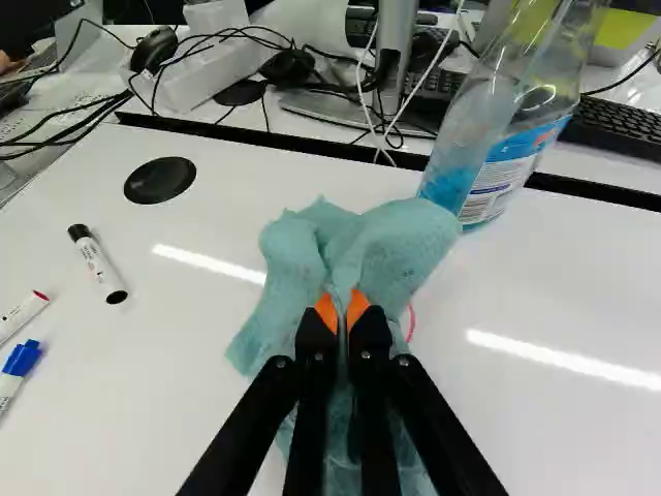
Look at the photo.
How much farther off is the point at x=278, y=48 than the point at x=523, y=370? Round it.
Roughly 21 cm.
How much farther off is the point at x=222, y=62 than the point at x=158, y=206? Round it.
Roughly 10 cm.
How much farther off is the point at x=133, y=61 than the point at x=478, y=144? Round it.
Roughly 21 cm.
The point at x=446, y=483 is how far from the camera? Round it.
Roughly 9 cm.
